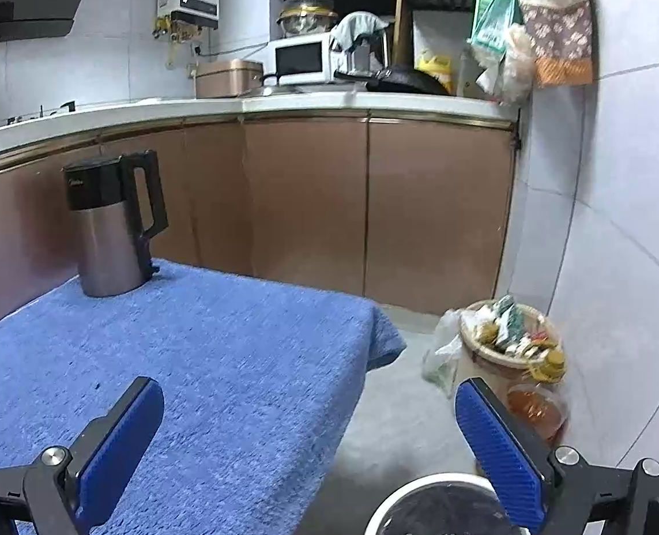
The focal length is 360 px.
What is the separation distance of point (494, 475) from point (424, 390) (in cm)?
98.7

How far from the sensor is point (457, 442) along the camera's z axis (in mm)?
796

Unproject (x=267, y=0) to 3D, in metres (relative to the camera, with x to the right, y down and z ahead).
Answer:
(-0.291, -1.374, 1.416)

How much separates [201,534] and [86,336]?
0.365 m

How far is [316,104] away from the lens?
1042 millimetres

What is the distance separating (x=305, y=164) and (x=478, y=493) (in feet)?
3.408

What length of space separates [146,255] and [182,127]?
1.563 feet

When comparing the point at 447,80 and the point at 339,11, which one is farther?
the point at 339,11

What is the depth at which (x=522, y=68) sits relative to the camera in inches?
24.25

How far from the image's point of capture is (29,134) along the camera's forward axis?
1.474 ft

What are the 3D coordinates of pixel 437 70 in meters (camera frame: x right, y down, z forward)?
(0.460, -0.826, 1.276)

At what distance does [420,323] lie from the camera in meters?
1.230

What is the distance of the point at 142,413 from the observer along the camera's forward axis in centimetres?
8.8

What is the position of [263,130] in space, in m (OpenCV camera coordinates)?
(-0.221, -0.474, 1.141)

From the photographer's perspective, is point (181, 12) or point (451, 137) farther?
point (181, 12)

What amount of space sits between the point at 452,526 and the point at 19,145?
3.381ft

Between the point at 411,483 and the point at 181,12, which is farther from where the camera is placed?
the point at 181,12

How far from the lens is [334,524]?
1.967ft

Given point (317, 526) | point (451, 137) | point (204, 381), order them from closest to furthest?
1. point (204, 381)
2. point (317, 526)
3. point (451, 137)

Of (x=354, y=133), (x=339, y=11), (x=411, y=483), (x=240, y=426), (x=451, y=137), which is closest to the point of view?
(x=240, y=426)

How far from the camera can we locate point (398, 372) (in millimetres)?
1061

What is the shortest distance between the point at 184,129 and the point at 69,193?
1.616 ft

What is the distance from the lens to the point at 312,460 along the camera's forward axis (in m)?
0.301
